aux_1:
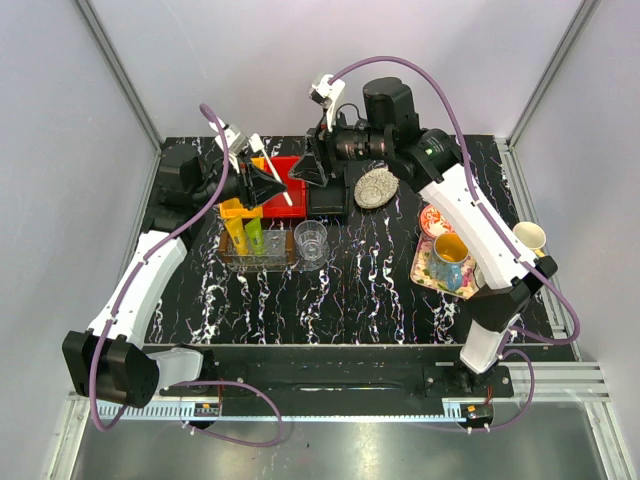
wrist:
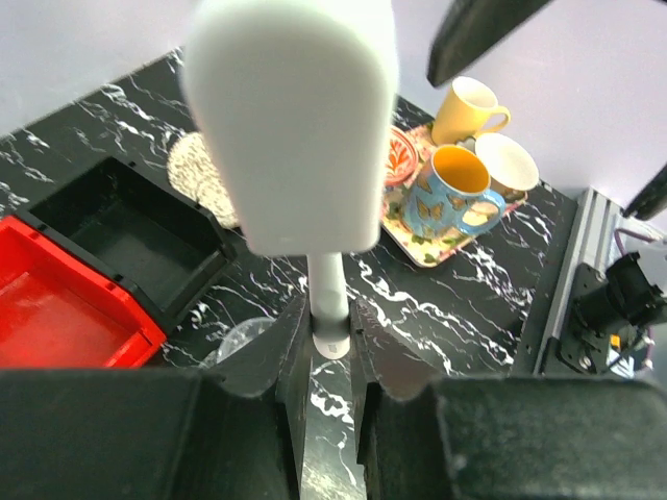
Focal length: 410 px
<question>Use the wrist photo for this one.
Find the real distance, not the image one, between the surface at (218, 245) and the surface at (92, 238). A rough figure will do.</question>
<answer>approximately 0.15 m</answer>
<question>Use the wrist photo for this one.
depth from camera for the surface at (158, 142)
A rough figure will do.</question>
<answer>approximately 0.57 m</answer>
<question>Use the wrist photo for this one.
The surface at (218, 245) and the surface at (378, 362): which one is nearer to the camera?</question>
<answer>the surface at (378, 362)</answer>
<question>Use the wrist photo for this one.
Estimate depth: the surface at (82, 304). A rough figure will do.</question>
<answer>approximately 0.43 m</answer>
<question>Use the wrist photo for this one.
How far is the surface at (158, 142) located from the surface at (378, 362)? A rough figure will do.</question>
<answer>approximately 0.58 m</answer>
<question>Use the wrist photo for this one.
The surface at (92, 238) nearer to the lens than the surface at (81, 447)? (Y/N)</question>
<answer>N</answer>
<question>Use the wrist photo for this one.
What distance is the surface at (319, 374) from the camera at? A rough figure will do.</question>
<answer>approximately 0.46 m</answer>
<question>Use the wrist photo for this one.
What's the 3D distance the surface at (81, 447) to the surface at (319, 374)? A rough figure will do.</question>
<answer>approximately 0.45 m</answer>
